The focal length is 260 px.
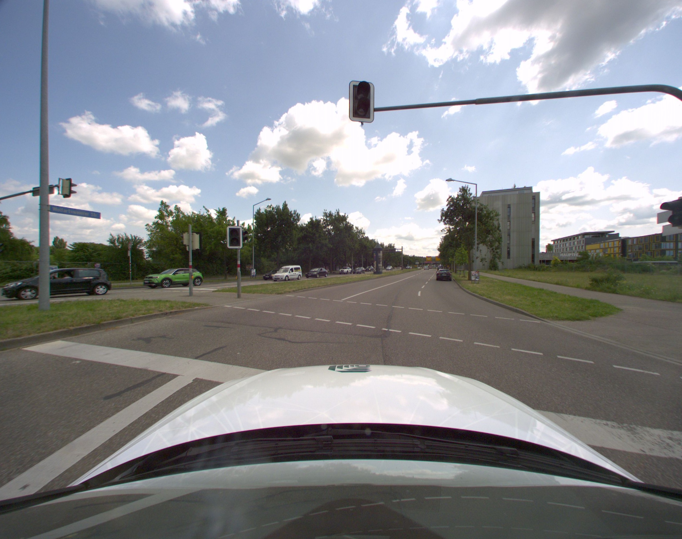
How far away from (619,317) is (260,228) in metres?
35.3

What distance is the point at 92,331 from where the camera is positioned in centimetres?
558

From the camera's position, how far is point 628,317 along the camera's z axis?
8072mm

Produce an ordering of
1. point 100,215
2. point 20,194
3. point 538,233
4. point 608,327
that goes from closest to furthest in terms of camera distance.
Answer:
point 608,327, point 100,215, point 20,194, point 538,233

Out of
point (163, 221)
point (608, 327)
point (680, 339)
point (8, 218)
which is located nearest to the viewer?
point (680, 339)

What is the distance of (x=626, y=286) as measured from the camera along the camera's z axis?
48.1 feet

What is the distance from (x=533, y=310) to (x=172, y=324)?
36.8ft

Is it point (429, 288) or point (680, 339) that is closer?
point (680, 339)

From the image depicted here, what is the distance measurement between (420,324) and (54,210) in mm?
10631

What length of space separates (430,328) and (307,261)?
5026 cm

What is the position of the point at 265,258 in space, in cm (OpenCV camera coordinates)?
(-1357, -159, 4310)

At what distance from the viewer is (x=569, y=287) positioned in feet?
61.5

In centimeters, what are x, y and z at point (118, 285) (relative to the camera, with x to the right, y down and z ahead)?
(-1283, 99, 1443)

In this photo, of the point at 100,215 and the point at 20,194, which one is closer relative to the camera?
the point at 100,215

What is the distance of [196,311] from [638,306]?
16329 mm

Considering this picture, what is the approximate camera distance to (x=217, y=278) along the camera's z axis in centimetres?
2751

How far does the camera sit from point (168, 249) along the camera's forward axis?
2660cm

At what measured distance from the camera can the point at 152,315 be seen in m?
7.03

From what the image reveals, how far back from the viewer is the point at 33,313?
5987 mm

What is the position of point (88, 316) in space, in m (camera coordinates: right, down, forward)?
(-6.02, 1.12, 5.95)

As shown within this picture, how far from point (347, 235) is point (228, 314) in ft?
163

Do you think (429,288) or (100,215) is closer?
(100,215)

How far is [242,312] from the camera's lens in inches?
315
